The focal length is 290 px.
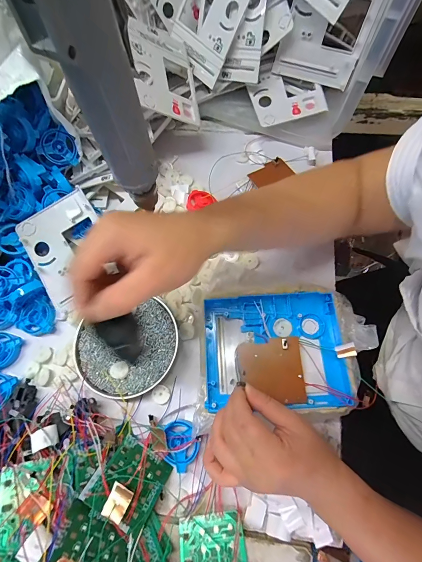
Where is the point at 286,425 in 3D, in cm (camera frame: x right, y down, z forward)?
(7.2, 13.7, 27.2)

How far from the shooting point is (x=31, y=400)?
36.7 centimetres

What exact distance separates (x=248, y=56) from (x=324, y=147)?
0.186m

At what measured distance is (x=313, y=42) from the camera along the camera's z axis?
1.423 feet

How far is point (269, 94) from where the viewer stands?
47.4 centimetres

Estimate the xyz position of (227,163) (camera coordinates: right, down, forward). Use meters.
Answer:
(0.028, -0.200, 0.487)

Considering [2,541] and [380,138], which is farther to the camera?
[380,138]

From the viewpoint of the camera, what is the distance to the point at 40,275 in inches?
16.21

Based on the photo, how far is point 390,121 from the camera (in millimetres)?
505

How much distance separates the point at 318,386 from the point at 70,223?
389mm

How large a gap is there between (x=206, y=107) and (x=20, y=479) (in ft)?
1.938

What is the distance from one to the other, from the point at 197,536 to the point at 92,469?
0.133 m

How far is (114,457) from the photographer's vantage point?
1.057ft

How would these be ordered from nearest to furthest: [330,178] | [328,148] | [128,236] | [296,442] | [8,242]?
1. [128,236]
2. [296,442]
3. [330,178]
4. [8,242]
5. [328,148]

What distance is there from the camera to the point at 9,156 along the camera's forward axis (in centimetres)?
40.1

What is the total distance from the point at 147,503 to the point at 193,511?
0.167 ft

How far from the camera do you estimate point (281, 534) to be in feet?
1.023

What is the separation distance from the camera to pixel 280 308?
36.6 centimetres

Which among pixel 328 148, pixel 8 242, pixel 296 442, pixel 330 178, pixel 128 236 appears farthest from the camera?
pixel 328 148

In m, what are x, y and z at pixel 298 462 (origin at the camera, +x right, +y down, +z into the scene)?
(0.076, 0.156, 0.247)

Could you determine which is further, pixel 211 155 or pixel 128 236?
pixel 211 155

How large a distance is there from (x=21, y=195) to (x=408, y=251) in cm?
48.4
